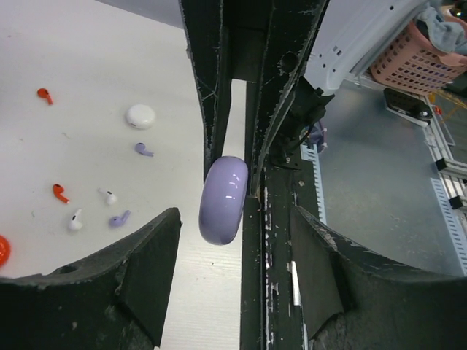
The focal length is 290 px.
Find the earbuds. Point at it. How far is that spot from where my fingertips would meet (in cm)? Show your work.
Where the fingertips would meet: pixel (233, 211), depth: about 14.9 cm
Earbuds: pixel (118, 218), depth: about 41.6 cm
Forward = object depth - fingertip depth = 41.6 - 14.9 = 26.7 cm
Right of the fingertips: about -17.3 cm
Down from the fingertips: about 4.5 cm
Total distance = sqrt(forward^2 + right^2 + down^2) = sqrt(26.7^2 + (-17.3)^2 + 4.5^2) = 32.1 cm
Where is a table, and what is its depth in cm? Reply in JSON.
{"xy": [88, 59], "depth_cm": 54.1}
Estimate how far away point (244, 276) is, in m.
0.448
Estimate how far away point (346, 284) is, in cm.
7.1
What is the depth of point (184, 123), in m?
0.547
